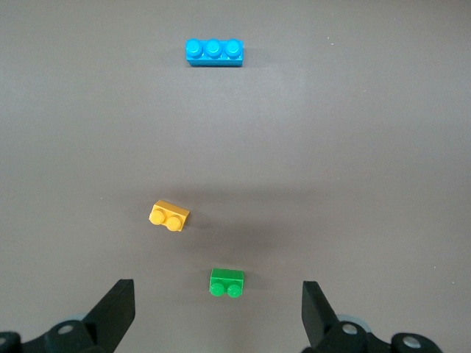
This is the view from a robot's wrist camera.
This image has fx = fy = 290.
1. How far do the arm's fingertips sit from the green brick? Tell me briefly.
0.391m, roughly.
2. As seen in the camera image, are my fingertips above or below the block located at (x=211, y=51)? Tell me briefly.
In the camera image, the fingertips are below the block located at (x=211, y=51).
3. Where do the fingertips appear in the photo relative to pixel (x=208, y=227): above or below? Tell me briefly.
The fingertips appear below pixel (x=208, y=227) in the photo.
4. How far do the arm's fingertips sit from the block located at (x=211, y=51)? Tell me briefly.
0.399m, roughly.
